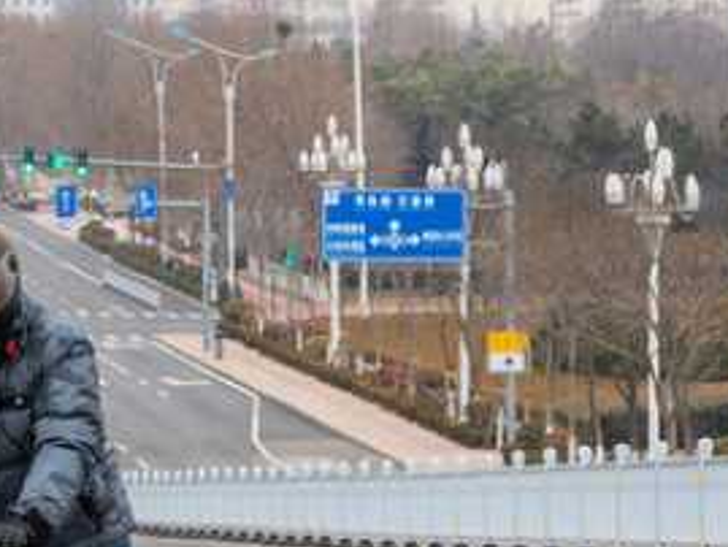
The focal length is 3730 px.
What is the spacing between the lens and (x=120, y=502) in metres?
8.93

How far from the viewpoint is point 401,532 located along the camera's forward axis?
184 feet

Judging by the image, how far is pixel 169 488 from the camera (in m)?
72.5

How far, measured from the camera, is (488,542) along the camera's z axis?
50.7m

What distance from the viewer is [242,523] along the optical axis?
65847 millimetres

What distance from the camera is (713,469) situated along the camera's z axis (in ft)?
125

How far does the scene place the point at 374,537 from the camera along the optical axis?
57.5m

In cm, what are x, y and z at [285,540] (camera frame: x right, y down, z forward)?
(-131, 445, 6218)

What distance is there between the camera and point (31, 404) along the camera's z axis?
348 inches

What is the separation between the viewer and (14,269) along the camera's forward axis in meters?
8.49
